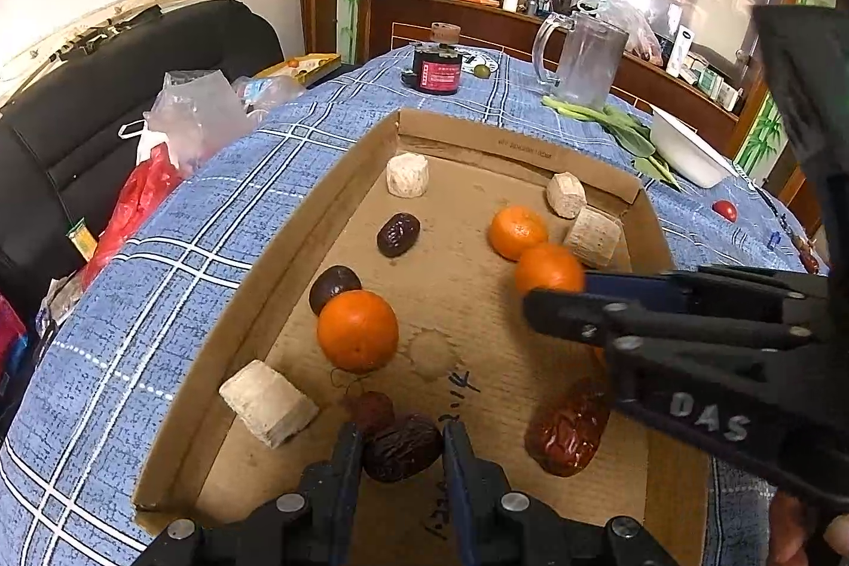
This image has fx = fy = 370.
**check: width of the orange at pixel <356, 330> < 0.05 m?
1: Yes 2: No**
1: Yes

**Estimate how far from the lens the wrinkled red date at pixel <562, 436> is.
1: 0.126 m 2: 0.066 m**
1: 0.126 m

